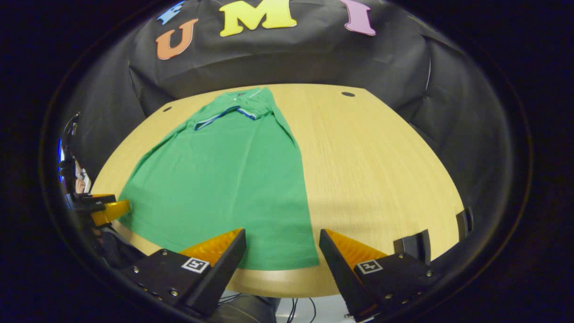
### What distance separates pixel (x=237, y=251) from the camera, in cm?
10.8 cm

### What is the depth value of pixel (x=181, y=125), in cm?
35.3 cm

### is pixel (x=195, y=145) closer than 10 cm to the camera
nope

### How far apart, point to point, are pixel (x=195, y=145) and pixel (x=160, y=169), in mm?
104 mm

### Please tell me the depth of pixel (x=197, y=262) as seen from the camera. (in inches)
2.5 in

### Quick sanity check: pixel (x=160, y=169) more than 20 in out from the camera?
nope

